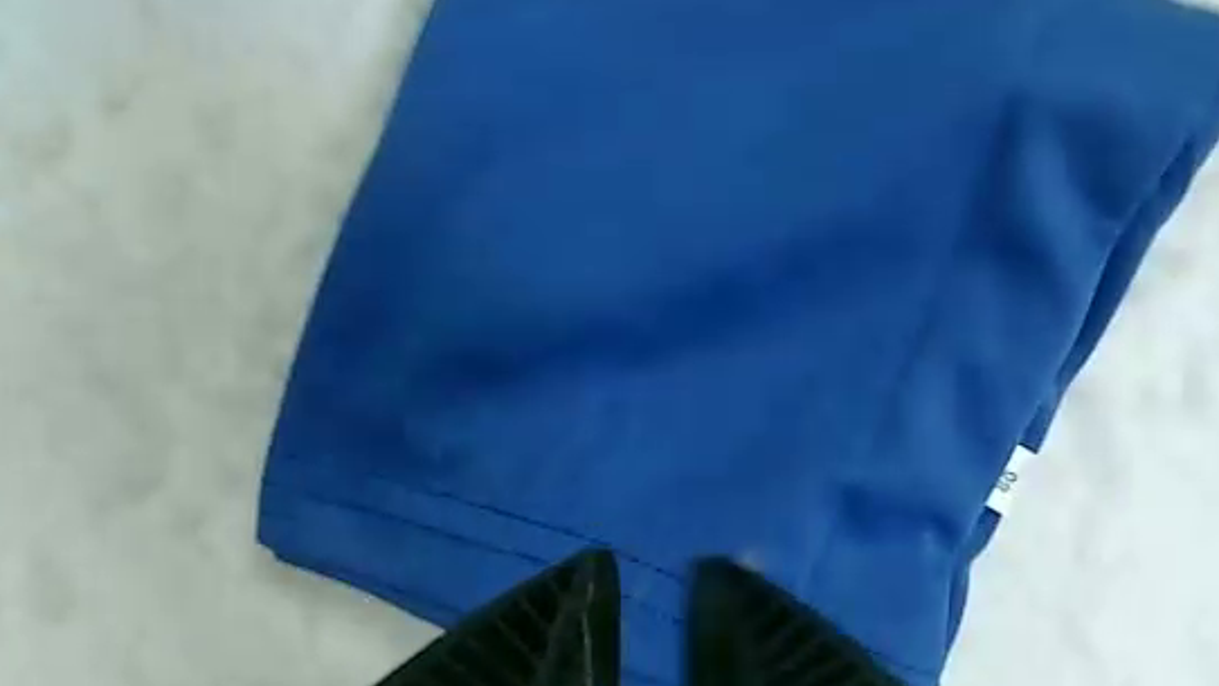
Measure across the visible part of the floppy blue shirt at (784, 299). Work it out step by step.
Actual span ≈ 15.2 cm
Edges: (386, 130), (1052, 413)
Span in pixels = sqrt((1052 - 386)^2 + (413 - 130)^2) = 724 px
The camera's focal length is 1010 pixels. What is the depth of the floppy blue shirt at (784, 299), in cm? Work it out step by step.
Depth = focal length * actual span / span in pixels = 1010 * 15.2 / 724 = 21.2 cm
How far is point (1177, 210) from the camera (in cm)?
20.5
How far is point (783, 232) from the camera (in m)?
0.205
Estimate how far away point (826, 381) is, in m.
0.206
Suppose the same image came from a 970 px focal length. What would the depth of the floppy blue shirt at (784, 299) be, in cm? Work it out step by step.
Depth = focal length * actual span / span in pixels = 970 * 15.2 / 724 = 20.4 cm
